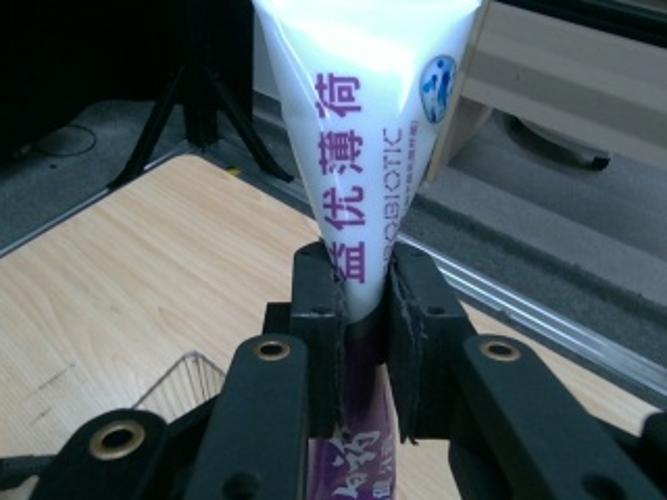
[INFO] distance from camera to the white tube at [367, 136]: 7.6 centimetres.
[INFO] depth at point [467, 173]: 155.8 centimetres.
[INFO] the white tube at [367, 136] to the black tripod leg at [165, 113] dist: 142.5 centimetres.
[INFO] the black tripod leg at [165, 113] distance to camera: 134.7 centimetres.
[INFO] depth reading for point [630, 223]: 145.4 centimetres.
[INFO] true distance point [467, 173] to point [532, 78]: 43.1 centimetres.
